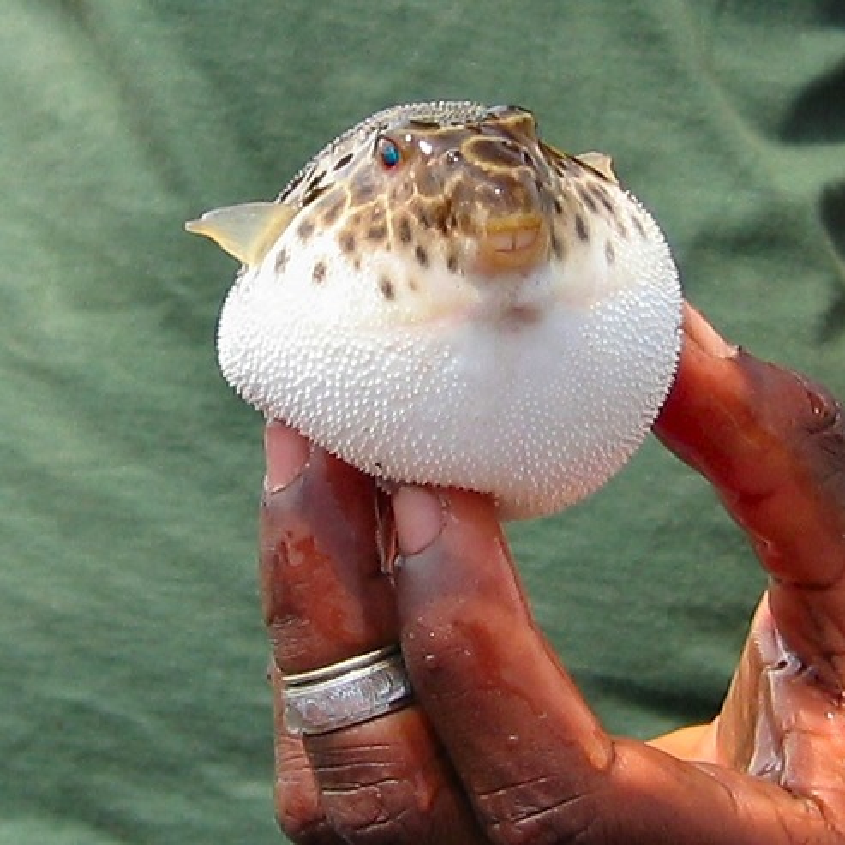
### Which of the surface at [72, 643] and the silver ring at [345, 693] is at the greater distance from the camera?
surface at [72, 643]

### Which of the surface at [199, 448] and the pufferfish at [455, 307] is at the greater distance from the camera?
surface at [199, 448]

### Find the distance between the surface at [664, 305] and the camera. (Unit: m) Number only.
0.472

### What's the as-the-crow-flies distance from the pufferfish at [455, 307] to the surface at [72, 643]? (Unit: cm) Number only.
22.3

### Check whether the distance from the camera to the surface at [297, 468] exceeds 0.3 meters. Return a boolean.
true

